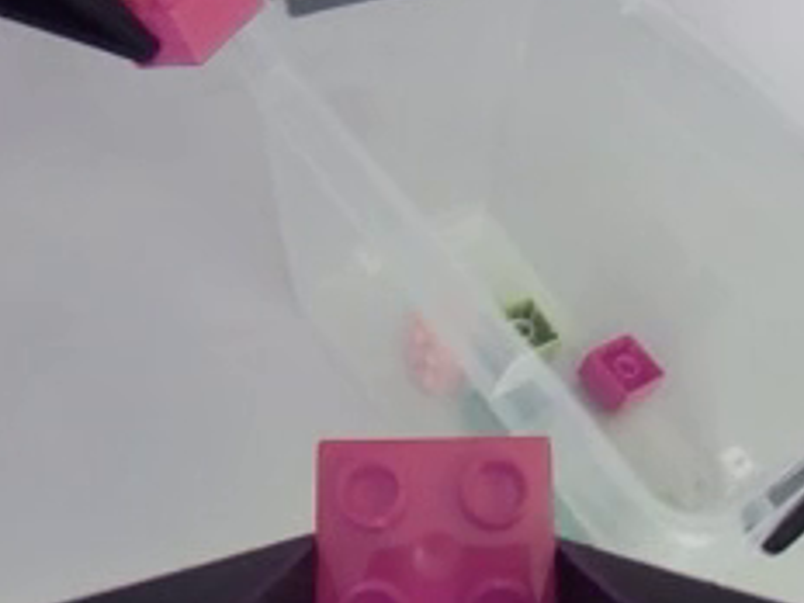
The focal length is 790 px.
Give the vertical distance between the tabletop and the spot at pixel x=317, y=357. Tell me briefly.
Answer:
It's 0.0 cm up.
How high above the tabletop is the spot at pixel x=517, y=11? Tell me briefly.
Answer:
It's 13.8 cm up.
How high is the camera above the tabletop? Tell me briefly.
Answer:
It's 34.0 cm up.
